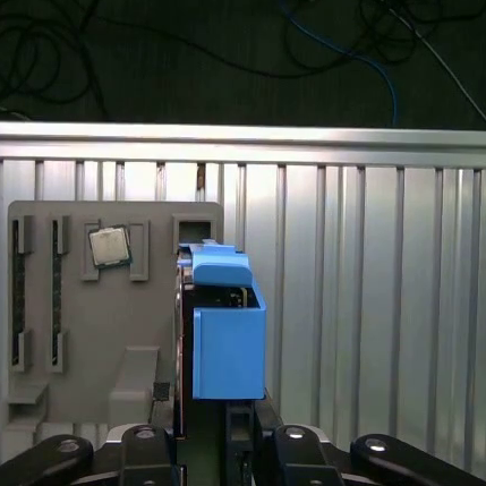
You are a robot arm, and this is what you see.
How far away from the viewer does the small square chip at column 109, row 241 sit? No need to be exact.
=> ~0.42 m
Verify: width of the small square chip at column 109, row 241 > 0.018 m? Return a boolean.
=> true
